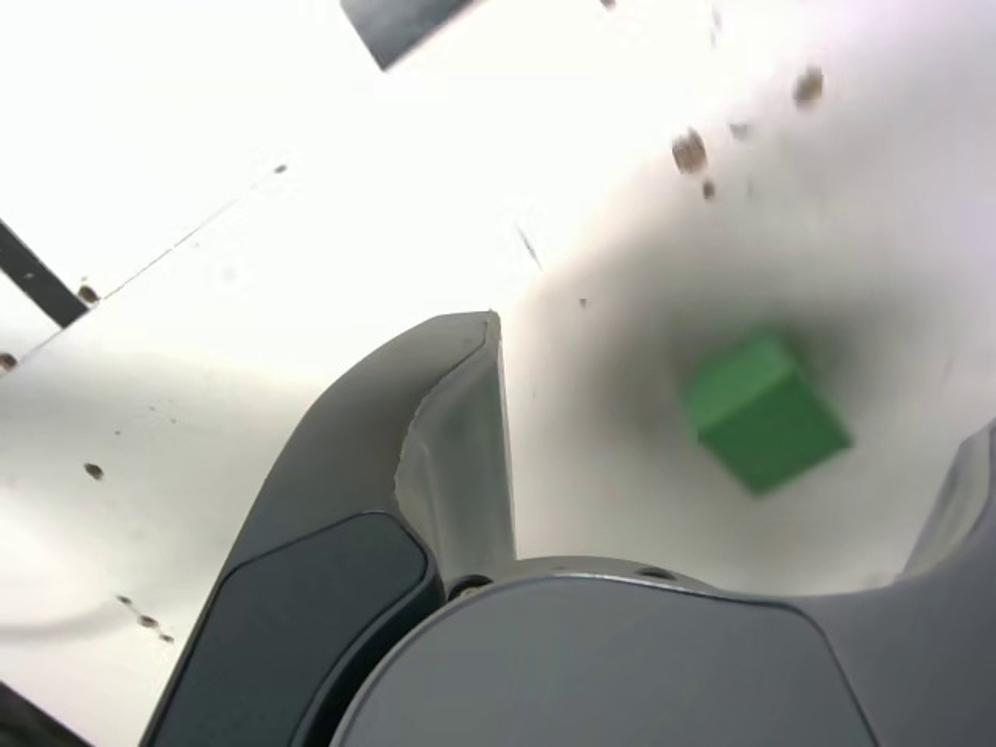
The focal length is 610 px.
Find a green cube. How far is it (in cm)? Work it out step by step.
Pixel: (763, 411)
Edge pixels: (719, 357), (799, 474)
Apparent size = √((799 − 719)² + (474 − 357)²) = 142 px
Actual size ≈ 5.2 cm
Distance = focal length × actual size ÷ apparent size = 610 × 5.2 ÷ 142 = 22.3 cm
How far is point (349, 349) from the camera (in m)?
0.260
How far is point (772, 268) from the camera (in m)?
0.222
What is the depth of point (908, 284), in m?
0.219
